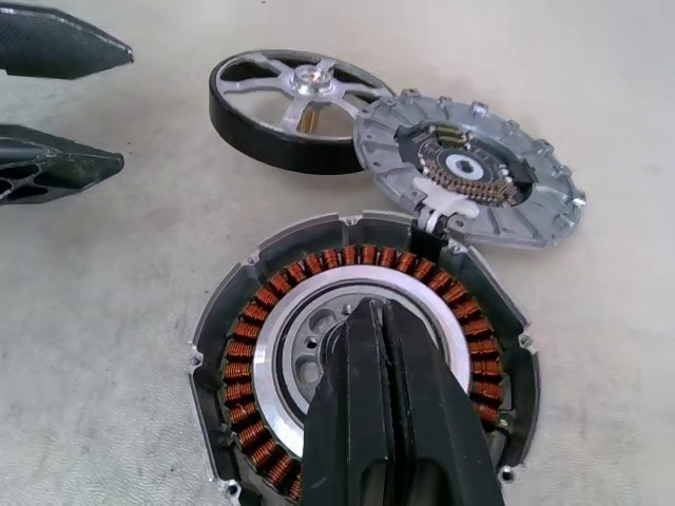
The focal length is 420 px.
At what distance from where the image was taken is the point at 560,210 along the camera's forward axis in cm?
14.7

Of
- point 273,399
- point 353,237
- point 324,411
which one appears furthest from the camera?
point 353,237

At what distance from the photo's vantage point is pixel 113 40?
0.15 meters

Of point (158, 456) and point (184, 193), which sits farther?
point (184, 193)

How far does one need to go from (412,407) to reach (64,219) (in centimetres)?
17.0

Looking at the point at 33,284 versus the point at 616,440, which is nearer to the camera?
the point at 616,440

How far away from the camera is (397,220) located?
0.13 m

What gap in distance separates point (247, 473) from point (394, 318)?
0.06 m

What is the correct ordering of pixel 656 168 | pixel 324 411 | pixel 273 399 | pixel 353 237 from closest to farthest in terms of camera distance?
pixel 324 411, pixel 273 399, pixel 353 237, pixel 656 168

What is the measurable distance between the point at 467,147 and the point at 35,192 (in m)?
0.16

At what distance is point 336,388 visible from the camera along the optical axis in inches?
2.76

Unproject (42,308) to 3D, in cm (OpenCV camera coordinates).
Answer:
(-10.4, 2.0, 14.9)

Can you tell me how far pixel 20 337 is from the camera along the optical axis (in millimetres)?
143

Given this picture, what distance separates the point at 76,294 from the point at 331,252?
0.10 meters

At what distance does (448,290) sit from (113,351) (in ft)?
0.36

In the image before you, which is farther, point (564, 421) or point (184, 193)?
point (184, 193)

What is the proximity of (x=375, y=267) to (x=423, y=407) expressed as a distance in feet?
0.21

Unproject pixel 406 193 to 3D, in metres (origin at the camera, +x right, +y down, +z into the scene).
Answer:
(0.024, -0.019, 0.132)

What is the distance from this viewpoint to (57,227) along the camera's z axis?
0.17 m

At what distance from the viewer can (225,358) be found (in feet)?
0.39

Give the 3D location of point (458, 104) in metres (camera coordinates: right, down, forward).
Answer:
(0.057, -0.066, 0.186)

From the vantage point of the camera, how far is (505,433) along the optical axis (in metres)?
0.11

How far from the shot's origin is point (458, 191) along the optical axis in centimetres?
15.0
